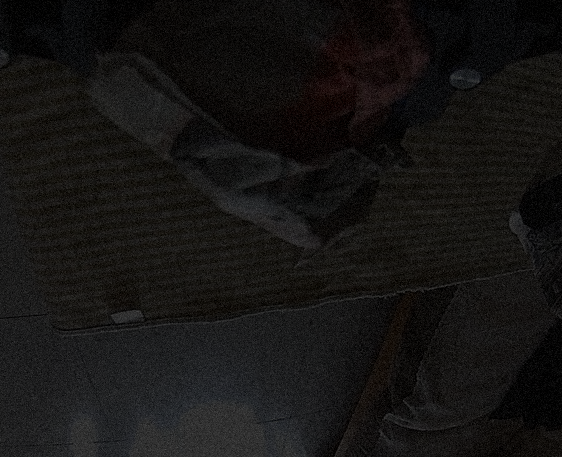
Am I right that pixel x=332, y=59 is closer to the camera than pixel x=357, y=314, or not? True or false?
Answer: true
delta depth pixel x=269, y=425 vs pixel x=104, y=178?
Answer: 106.5 centimeters
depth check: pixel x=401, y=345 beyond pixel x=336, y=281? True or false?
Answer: true
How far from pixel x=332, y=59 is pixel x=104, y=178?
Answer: 20.6 centimeters
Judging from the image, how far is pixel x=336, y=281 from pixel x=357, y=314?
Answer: 78.1 centimeters
